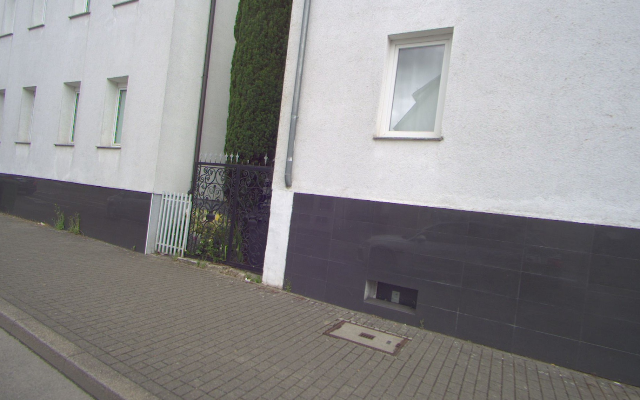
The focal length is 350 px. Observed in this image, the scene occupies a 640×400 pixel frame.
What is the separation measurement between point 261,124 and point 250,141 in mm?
379

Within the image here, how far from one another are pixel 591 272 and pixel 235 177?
210 inches

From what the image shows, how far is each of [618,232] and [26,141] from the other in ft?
42.7

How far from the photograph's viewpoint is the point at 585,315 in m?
3.60

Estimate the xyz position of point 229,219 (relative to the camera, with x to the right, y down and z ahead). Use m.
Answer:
(-1.91, 0.41, 7.32)

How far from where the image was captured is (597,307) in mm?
3533

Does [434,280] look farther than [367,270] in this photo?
No

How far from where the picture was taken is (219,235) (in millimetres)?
6520

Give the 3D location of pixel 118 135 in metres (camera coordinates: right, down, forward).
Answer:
(-4.65, -1.44, 8.02)

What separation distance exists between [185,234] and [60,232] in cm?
325

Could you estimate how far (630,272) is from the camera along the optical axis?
346cm

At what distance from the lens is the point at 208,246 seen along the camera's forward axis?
6.38 m

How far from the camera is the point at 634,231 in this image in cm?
347

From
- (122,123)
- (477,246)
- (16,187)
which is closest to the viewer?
(477,246)

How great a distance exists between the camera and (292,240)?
527 centimetres

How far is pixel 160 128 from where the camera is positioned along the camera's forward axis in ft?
22.2

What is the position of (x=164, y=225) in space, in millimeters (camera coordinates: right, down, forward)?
(-3109, 490, 6899)

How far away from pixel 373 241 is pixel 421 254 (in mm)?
646

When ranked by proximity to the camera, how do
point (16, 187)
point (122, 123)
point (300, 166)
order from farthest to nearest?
point (16, 187), point (122, 123), point (300, 166)

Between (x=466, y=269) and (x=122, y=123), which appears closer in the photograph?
(x=466, y=269)

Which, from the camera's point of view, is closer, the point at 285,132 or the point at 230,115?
the point at 285,132

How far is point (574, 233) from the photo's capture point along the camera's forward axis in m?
3.69

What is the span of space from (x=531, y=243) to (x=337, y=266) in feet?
7.85
